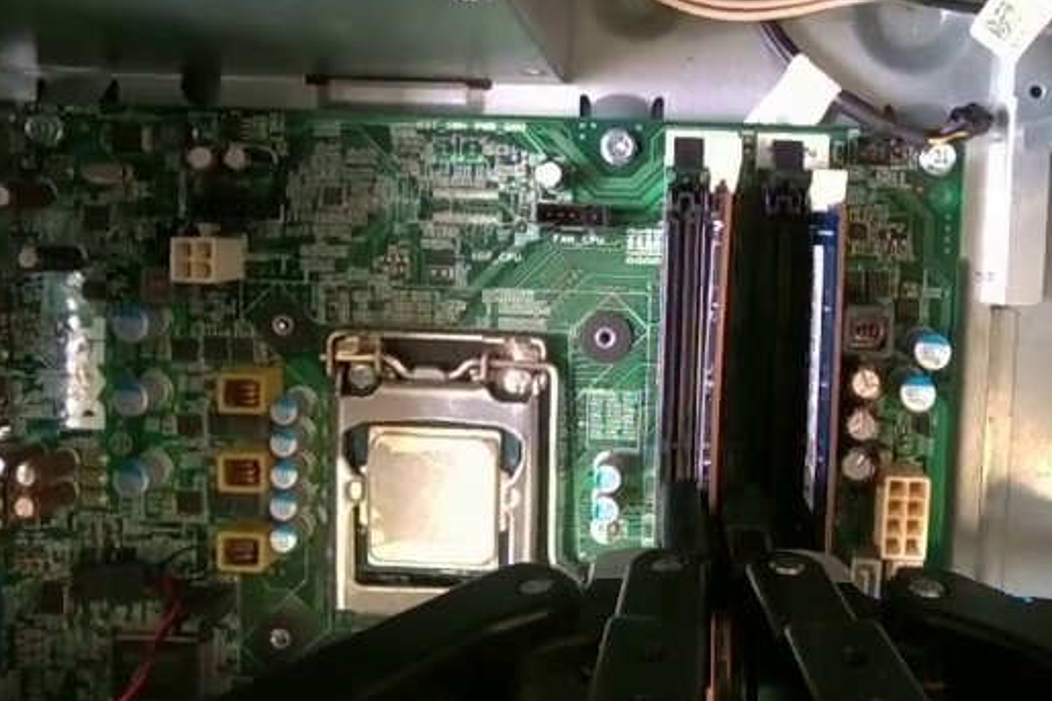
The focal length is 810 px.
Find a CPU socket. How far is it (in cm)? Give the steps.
Pixel: (444, 487)
Edges: (336, 473), (546, 473)
Size in the image = 546 - 336 = 210 px
Real size: about 4.8 cm
Depth = focal length * real size / size in the image = 810 * 4.8 / 210 = 18.5 cm
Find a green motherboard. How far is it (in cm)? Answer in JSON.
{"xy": [329, 366], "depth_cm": 18.2}
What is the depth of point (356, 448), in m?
0.184
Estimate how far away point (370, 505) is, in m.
0.184
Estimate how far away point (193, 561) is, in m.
0.190
